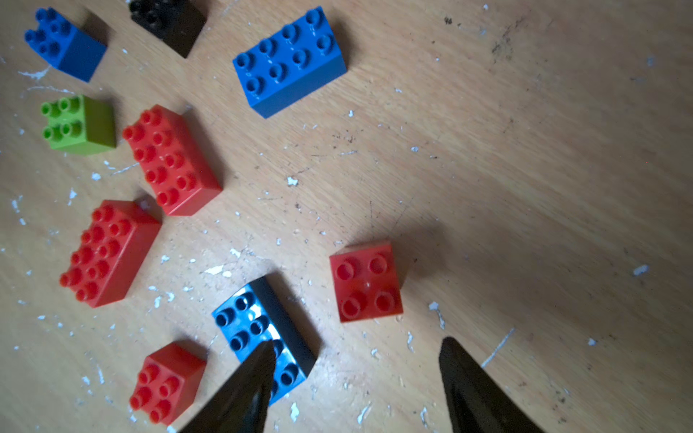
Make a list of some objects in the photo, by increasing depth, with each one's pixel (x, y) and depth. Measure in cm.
red toy brick: [365, 278]; 11.7 cm
blue toy brick: [284, 67]; 14.3 cm
blue toy brick: [253, 315]; 14.5 cm
red toy brick: [182, 182]; 15.2 cm
red toy brick: [169, 379]; 15.3 cm
red toy brick: [110, 253]; 15.7 cm
black toy brick: [178, 23]; 15.9 cm
green toy brick: [81, 124]; 16.6 cm

